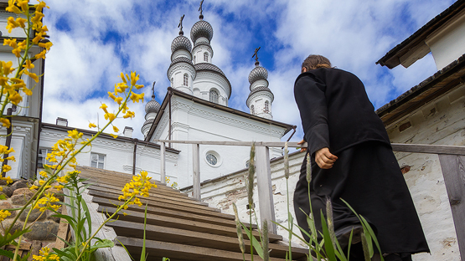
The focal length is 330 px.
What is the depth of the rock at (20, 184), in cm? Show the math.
Endpoints: (10, 186), (27, 182)
Physical size: about 34.3 cm
Size in pixels = sqrt((27 - 10)^2 + (186 - 182)^2) = 17 px
Depth = focal length * physical size / size in pixels = 330 * 34.3 / 17 = 665.8 cm
